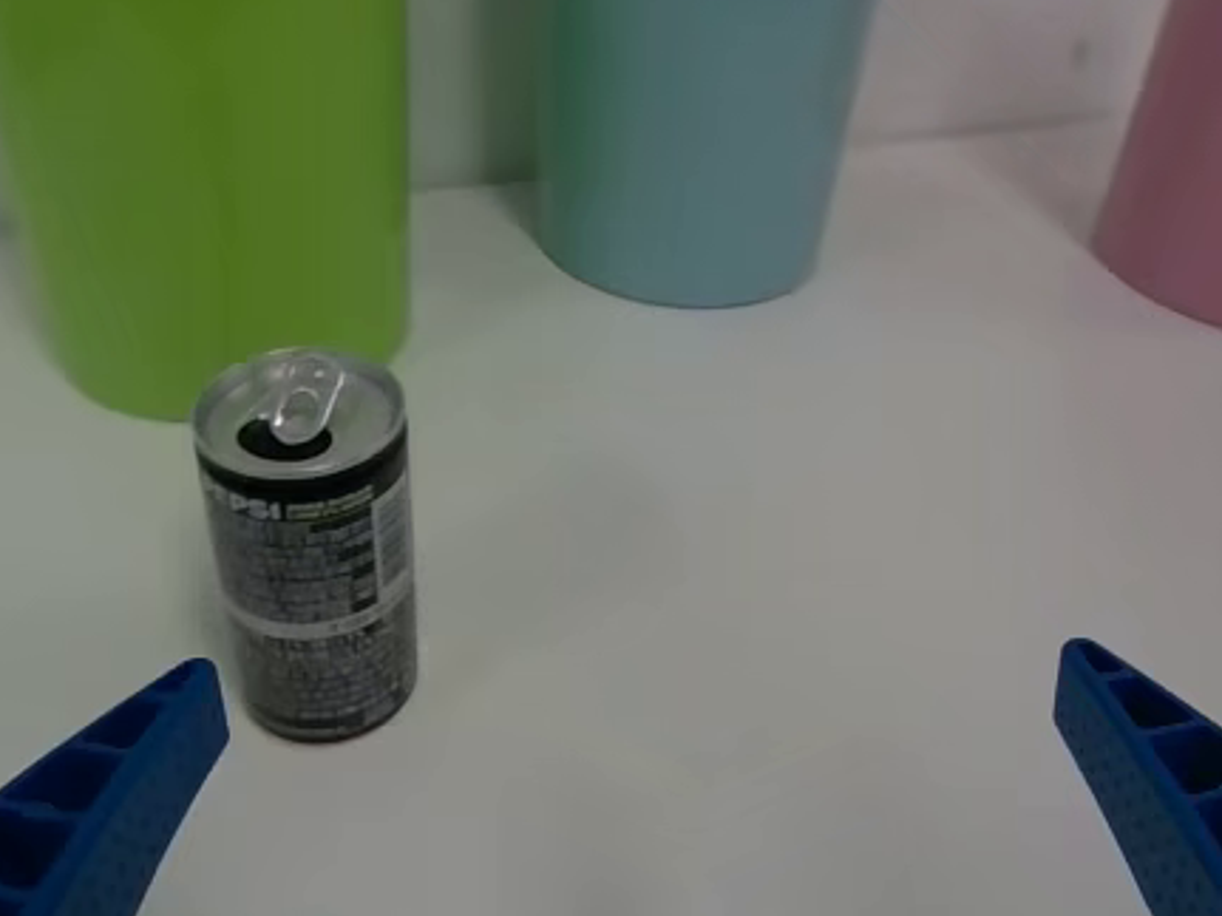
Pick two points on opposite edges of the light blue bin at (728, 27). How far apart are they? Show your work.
True size: about 13.4 cm
Endpoints: (556, 24), (862, 31)
Size in pixels = sqrt((862 - 556)^2 + (31 - 24)^2) = 306 px
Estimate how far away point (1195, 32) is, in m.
0.530
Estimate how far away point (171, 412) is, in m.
0.433
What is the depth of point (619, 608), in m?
0.367
